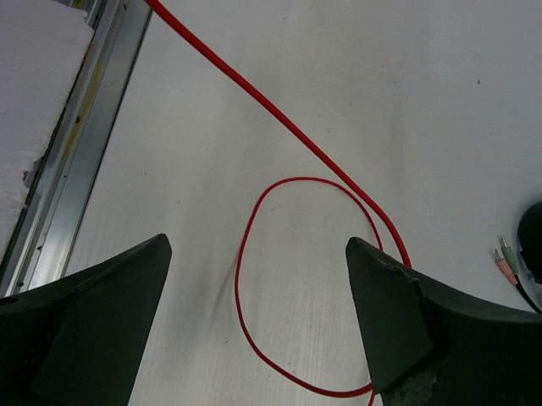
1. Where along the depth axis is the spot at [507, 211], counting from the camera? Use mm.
That's 408 millimeters.
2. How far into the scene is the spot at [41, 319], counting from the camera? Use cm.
Around 6.7 centimeters.
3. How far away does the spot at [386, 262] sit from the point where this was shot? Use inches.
4.3 inches from the camera.
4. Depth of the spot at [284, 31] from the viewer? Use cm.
I'd estimate 37.4 centimeters.
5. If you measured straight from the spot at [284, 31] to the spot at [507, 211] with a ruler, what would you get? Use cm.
approx 34.8 centimeters
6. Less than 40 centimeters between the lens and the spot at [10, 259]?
Yep.
